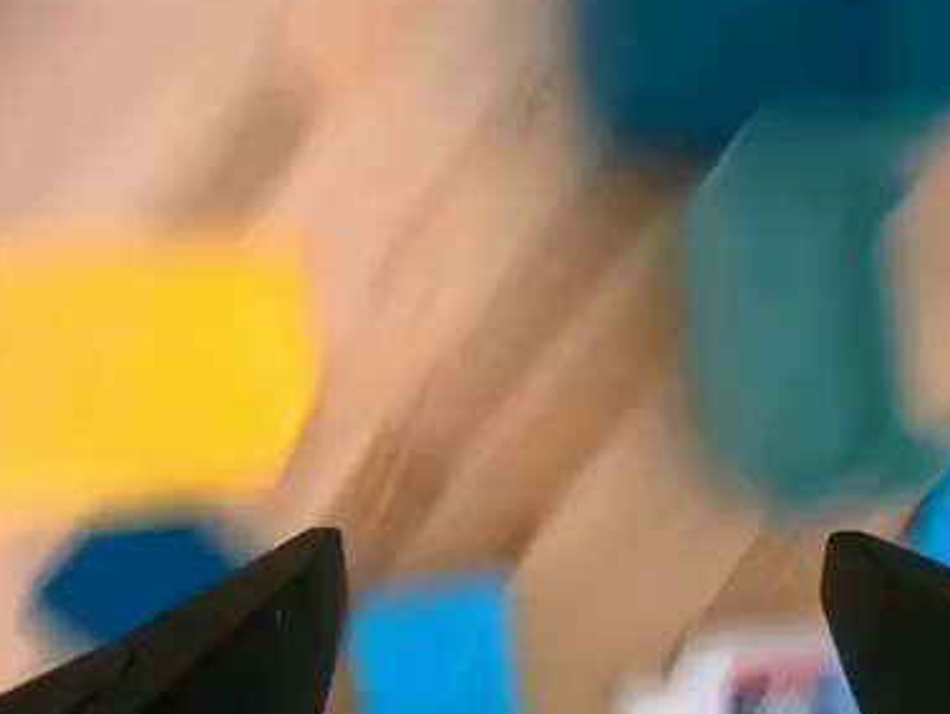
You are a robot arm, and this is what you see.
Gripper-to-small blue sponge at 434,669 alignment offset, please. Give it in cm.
left: 4.6, then down: 14.9

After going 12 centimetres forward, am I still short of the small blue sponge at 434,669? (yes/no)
Yes

